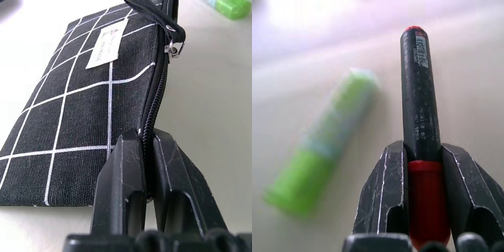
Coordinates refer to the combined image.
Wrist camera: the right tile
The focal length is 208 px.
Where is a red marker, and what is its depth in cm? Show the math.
Pixel: (421, 104)
Endpoints: (404, 139), (439, 135)
Apparent size = √((439 − 404)² + (139 − 135)²) = 35 px
Actual size ≈ 1.6 cm
Depth = focal length × actual size / apparent size = 208 × 1.6 / 35 = 9.5 cm
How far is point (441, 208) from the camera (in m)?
0.076
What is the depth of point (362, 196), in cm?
6.4
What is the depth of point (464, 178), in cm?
6.6
